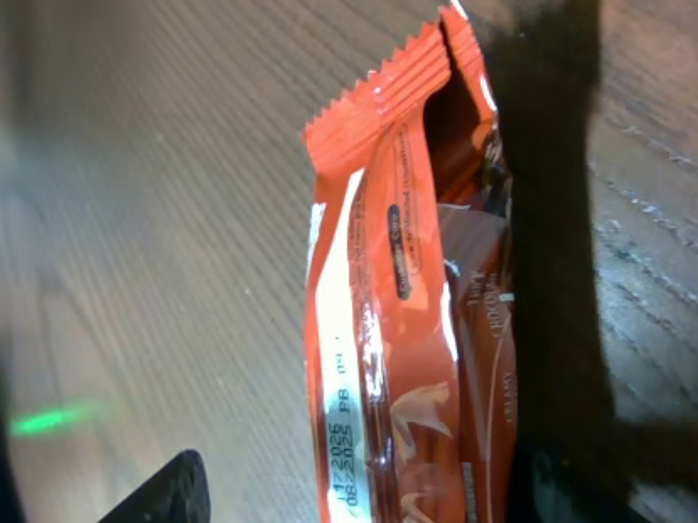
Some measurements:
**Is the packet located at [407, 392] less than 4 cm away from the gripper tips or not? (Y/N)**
Y

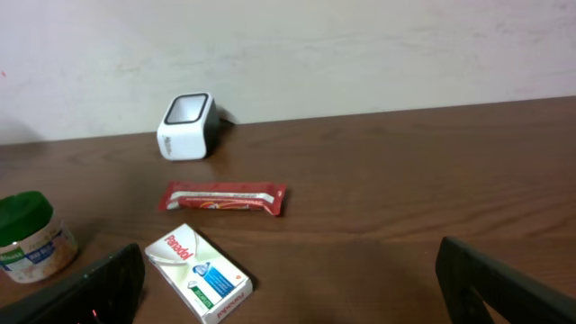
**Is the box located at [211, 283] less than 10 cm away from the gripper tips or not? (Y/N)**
N

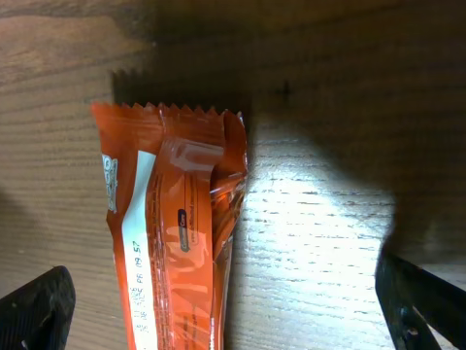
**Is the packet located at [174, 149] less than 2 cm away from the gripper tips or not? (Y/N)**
N

